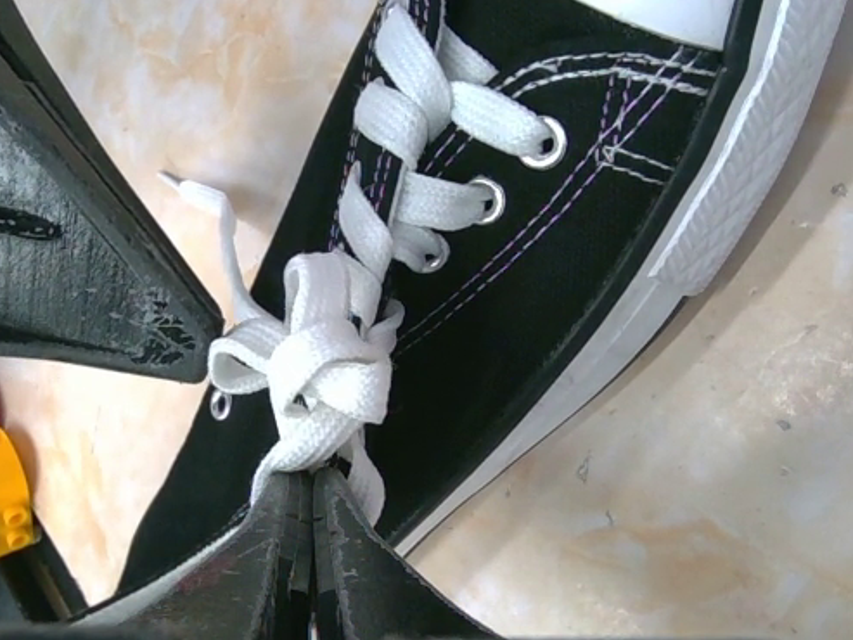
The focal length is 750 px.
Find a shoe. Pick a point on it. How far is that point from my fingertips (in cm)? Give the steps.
Where the fingertips would meet: pixel (310, 485), depth ≈ 14.9 cm
Shoe: pixel (571, 99), depth ≈ 13.0 cm
Ahead = object depth − fingertip depth = 13.0 − 14.9 = -1.9 cm
Right of the fingertips ≈ 4.6 cm
Down from the fingertips ≈ -7.0 cm
Total distance = √(ahead² + right² + down²) = √((-1.9)² + 4.6² + (-7.0)²) = 8.6 cm
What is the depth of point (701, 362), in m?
0.150
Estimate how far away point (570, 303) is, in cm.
14.0
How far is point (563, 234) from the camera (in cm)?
13.9
